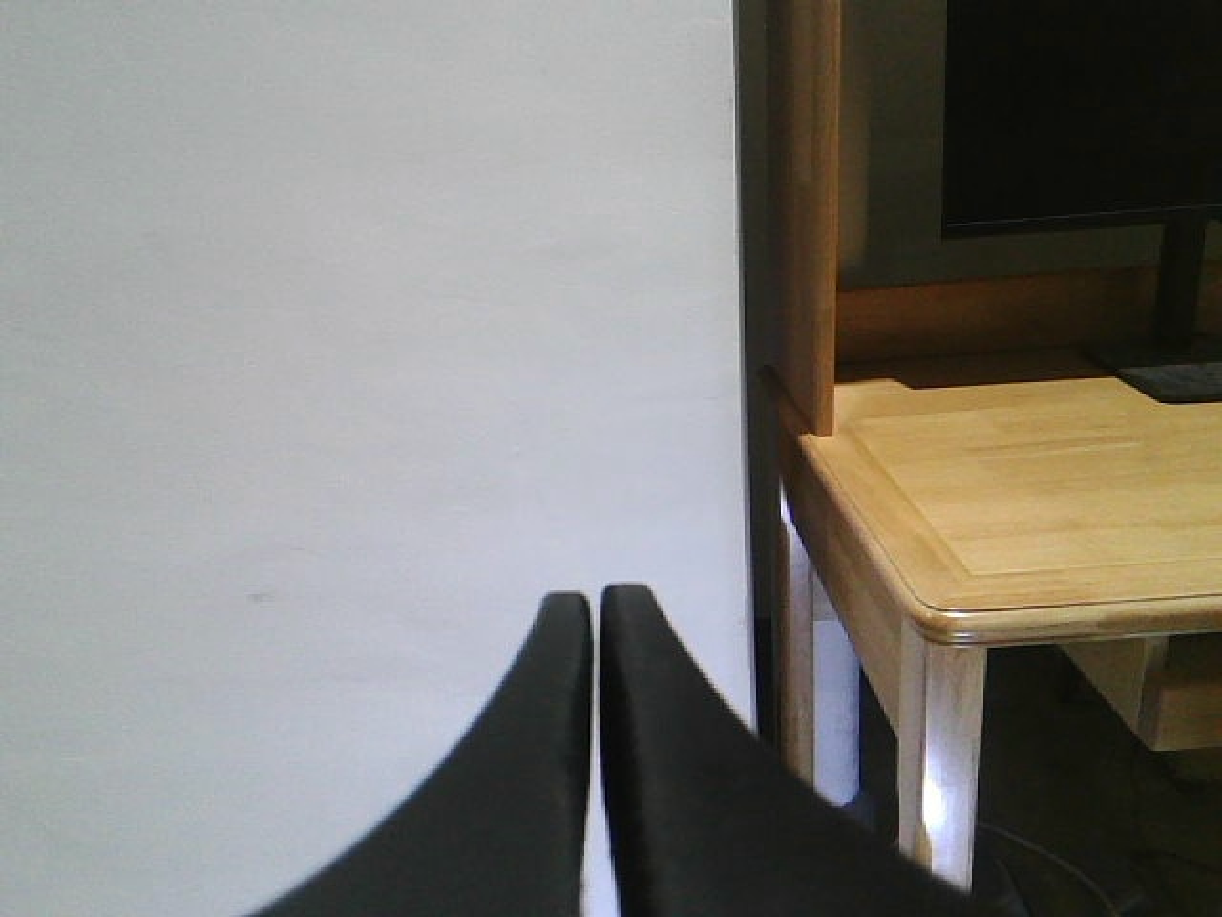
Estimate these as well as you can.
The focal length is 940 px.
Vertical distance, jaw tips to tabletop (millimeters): 247
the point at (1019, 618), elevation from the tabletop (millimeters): 0
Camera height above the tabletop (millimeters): 322
